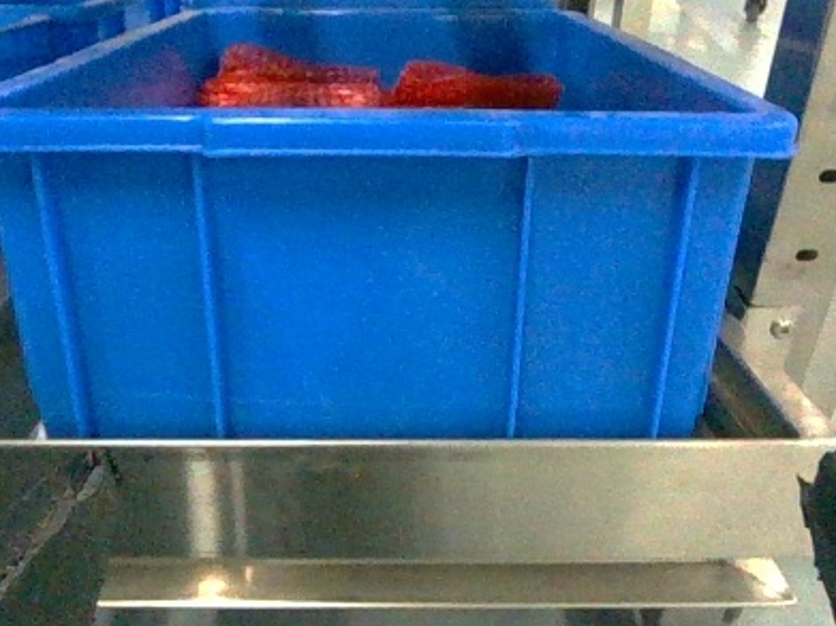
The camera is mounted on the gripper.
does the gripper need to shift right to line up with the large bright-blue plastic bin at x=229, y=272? no
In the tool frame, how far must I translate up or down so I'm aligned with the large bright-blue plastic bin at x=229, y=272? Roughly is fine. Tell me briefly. It's 11 cm down.
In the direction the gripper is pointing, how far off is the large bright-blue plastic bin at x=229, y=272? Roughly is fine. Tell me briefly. Approximately 24 cm.
